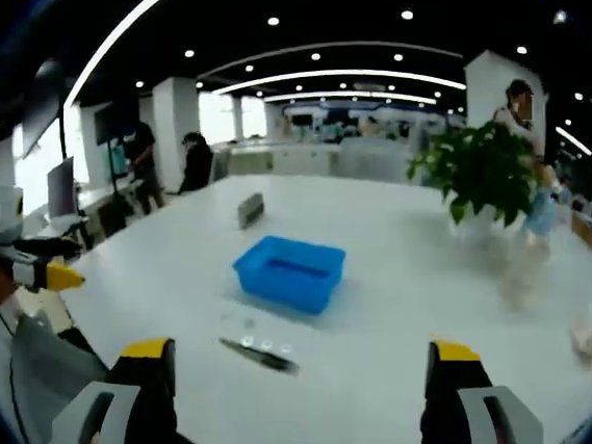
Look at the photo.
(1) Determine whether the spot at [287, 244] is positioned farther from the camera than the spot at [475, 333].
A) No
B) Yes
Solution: B
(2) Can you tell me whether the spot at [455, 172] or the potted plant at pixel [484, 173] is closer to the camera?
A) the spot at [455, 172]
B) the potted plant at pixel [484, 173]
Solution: B
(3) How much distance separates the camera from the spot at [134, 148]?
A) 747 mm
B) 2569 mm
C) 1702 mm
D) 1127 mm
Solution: C
